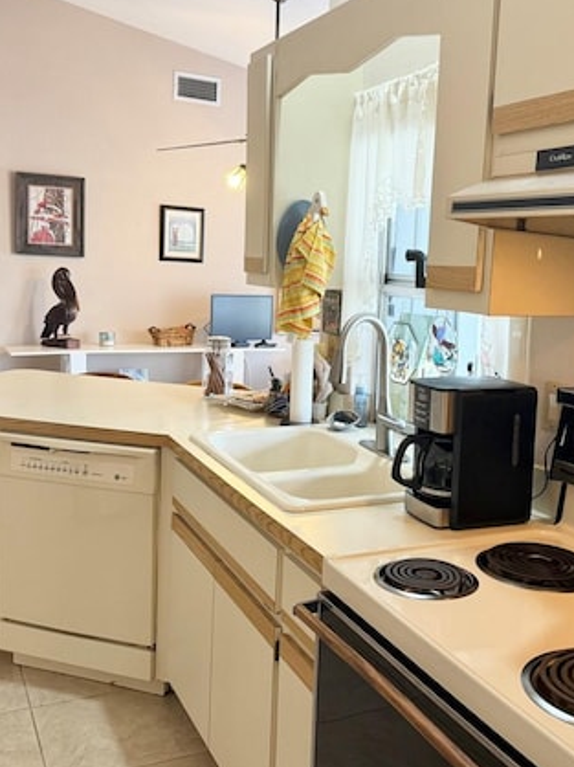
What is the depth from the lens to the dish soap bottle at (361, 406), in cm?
261.9
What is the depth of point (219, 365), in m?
2.936
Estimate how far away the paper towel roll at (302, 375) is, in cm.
252.5
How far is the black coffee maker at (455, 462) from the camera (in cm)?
161.8
